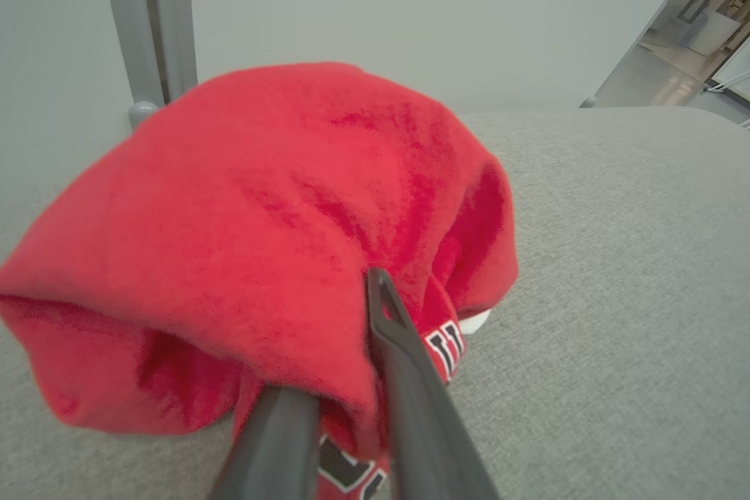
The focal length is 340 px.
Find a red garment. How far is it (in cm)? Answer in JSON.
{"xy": [176, 290], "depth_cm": 7.3}
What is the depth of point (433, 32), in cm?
52.3
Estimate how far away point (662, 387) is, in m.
0.14
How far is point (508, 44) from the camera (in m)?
0.60
